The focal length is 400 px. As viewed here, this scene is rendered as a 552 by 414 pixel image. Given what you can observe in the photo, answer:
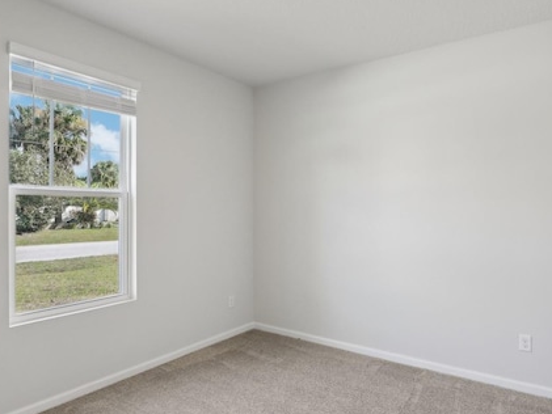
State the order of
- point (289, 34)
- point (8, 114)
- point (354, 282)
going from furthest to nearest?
1. point (354, 282)
2. point (289, 34)
3. point (8, 114)

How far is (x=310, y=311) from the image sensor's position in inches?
156

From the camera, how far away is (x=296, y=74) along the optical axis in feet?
13.0

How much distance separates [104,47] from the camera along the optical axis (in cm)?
302

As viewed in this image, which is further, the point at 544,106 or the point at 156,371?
the point at 156,371

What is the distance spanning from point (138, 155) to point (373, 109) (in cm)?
205

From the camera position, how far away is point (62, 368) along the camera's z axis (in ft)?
9.07

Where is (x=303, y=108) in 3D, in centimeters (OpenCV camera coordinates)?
(29, -100, 401)

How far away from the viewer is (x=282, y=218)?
419 centimetres

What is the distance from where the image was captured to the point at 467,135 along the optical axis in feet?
9.96

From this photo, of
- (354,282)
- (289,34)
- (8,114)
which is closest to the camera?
(8,114)

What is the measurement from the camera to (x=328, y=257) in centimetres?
385

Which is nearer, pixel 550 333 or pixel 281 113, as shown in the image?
pixel 550 333

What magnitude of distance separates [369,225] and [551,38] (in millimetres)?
1943

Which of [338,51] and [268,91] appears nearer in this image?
[338,51]

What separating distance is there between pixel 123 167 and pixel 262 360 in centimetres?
199

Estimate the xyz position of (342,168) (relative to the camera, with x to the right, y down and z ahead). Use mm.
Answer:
(641, -368, 3739)

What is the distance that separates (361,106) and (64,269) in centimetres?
275

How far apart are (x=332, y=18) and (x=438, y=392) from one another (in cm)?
278

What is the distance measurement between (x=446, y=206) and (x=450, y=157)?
1.28 ft

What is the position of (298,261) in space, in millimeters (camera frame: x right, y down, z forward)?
(237, 557, 4066)

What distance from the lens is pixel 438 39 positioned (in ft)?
10.1

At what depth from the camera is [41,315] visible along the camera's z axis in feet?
8.92
